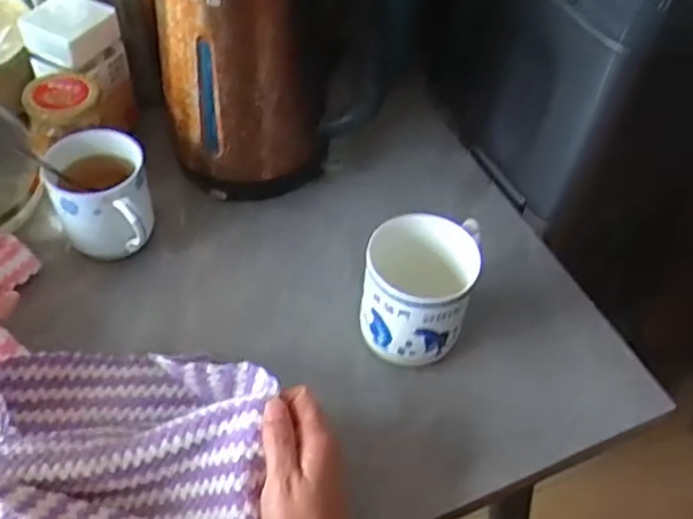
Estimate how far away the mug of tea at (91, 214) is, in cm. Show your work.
Edges: (97, 128), (97, 259)
Physical size ≈ 11.3 cm
Size in pixels = 259 − 128 = 131 px
Focal length ≈ 680 px
Distance from the camera = focal length × physical size ÷ size in pixels = 680 × 11.3 ÷ 131 = 58.7 cm
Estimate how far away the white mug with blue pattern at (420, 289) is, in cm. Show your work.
Edges: (420, 213), (420, 366)
Physical size ≈ 12.2 cm
Size in pixels = 366 − 213 = 153 px
Distance from the camera = focal length × physical size ÷ size in pixels = 680 × 12.2 ÷ 153 = 54.2 cm
